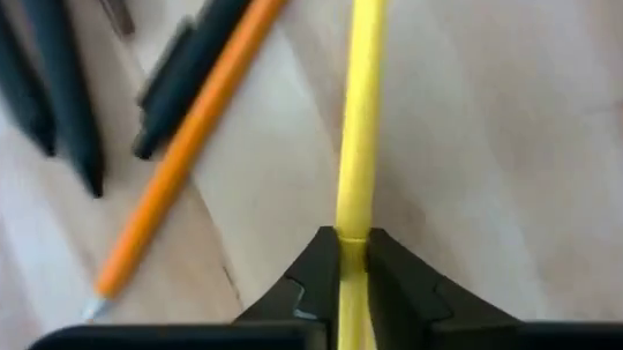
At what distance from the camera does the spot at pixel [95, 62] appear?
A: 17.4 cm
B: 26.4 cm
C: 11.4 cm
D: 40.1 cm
C

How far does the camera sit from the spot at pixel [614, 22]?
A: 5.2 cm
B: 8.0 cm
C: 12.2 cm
C

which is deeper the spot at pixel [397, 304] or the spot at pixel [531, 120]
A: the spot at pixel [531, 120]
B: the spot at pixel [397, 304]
A

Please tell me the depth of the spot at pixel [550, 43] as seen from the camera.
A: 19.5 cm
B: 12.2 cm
B

